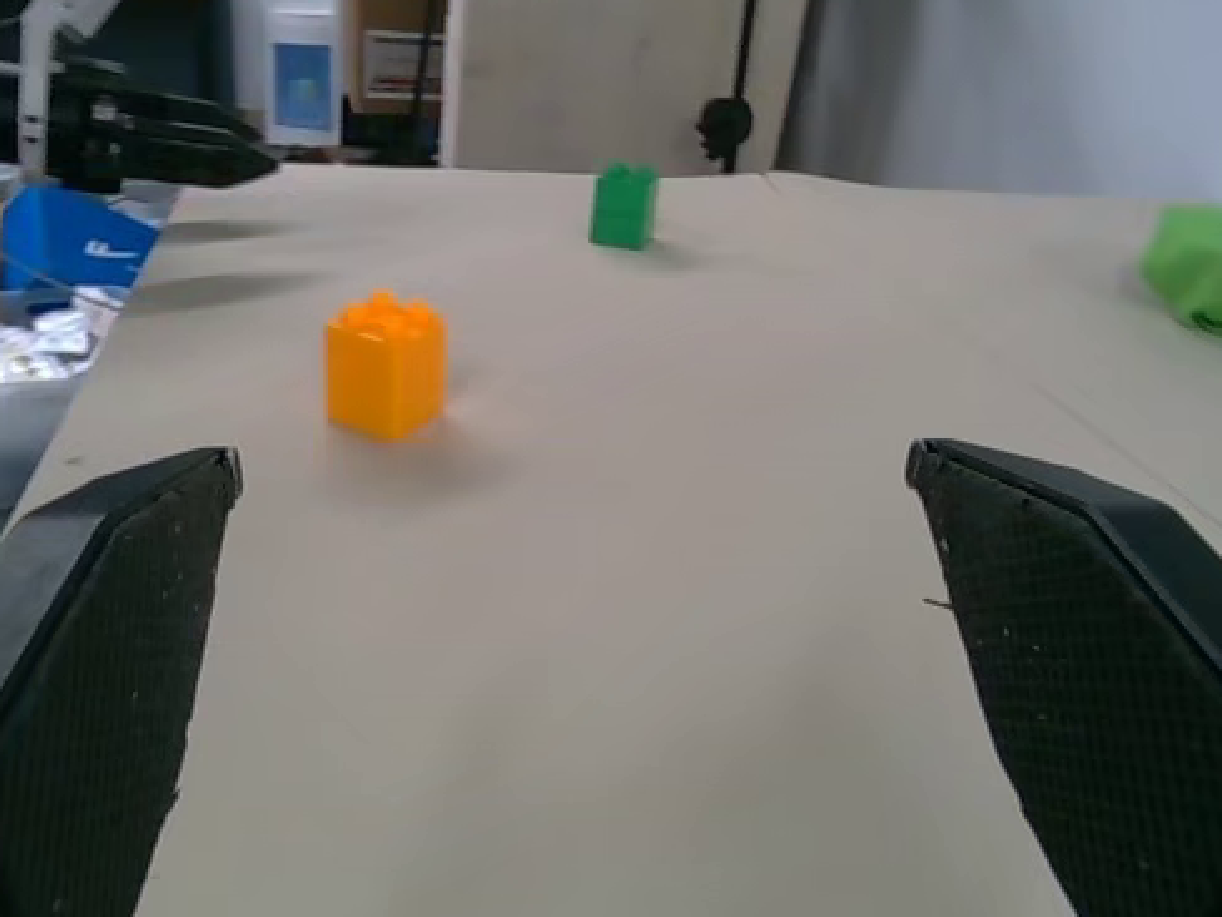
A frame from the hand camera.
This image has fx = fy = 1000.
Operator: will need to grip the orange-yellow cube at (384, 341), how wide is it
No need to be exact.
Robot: Around 42 millimeters across.
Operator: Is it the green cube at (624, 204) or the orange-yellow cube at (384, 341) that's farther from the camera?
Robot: The green cube sits farther back.
